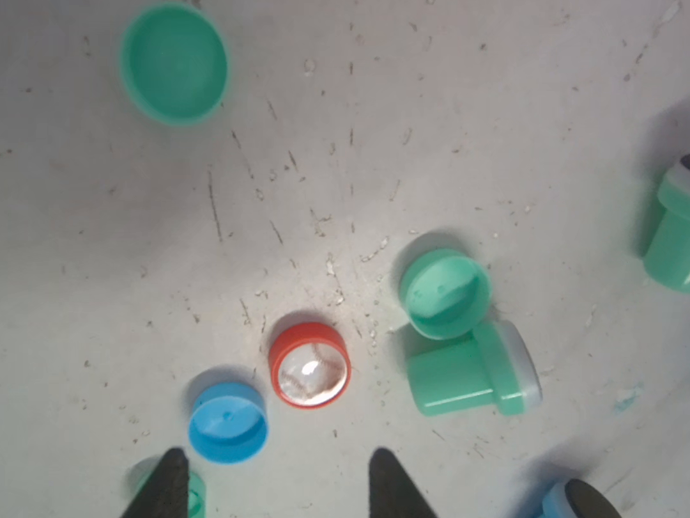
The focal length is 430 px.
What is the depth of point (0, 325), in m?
0.131
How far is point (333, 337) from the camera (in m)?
0.137
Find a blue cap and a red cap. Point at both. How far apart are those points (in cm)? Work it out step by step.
Blue cap: pixel (229, 423), depth ≈ 14.8 cm
Red cap: pixel (310, 368), depth ≈ 13.6 cm
Offset in the image plane ≈ 3.4 cm
Depth offset = 14.8 − 13.6 = 1.2 cm
Straight-line distance = √(offset in the image plane² + depth offset²) = √(3.4² + 1.2²) = 3.6 cm
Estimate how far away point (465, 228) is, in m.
0.133
